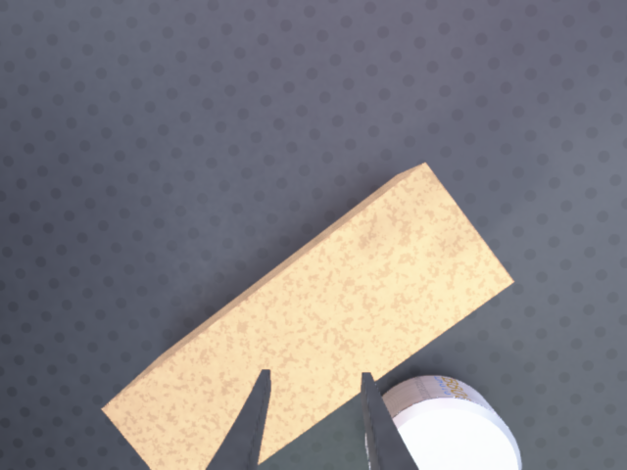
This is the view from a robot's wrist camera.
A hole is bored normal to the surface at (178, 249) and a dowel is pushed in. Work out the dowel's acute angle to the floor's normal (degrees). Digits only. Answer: 0
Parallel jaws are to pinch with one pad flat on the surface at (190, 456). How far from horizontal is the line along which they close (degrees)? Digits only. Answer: 90
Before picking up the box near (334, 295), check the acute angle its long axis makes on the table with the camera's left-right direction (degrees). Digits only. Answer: 38
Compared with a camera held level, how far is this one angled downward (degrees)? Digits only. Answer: 85
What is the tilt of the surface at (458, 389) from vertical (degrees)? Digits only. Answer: 0
